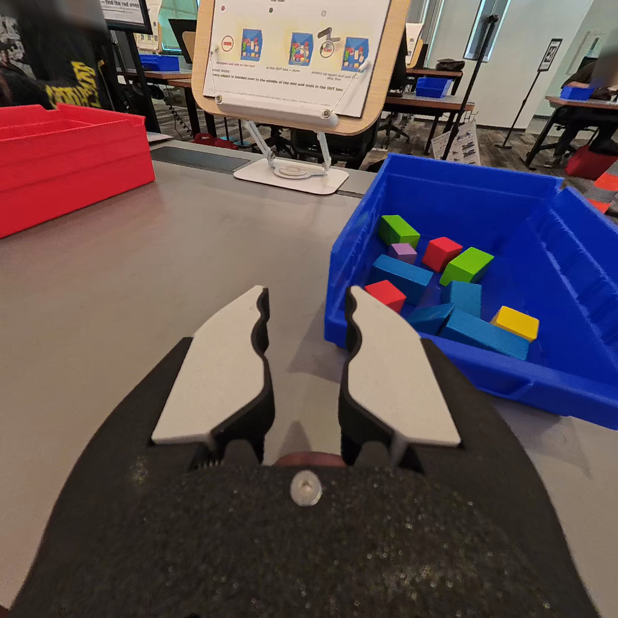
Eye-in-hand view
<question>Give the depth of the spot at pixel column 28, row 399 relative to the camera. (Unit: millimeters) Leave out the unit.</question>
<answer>190</answer>
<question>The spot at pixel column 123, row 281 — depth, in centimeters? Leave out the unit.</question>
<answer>29.3</answer>
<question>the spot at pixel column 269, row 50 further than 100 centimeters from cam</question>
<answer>No</answer>
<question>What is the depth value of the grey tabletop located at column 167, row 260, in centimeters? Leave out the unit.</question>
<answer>32.5</answer>
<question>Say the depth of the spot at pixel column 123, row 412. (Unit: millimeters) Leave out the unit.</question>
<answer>66</answer>
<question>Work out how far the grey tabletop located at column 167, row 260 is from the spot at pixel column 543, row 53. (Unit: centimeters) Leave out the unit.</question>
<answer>724.5</answer>
